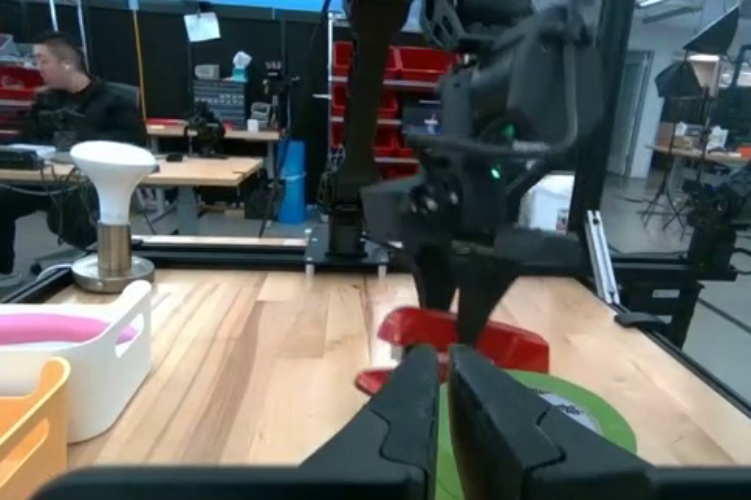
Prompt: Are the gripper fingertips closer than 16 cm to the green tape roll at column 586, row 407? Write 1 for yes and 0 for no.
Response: 0

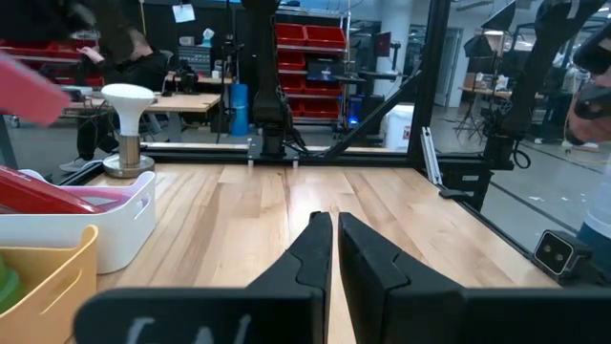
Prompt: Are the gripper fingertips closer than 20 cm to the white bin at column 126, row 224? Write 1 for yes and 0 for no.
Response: 0

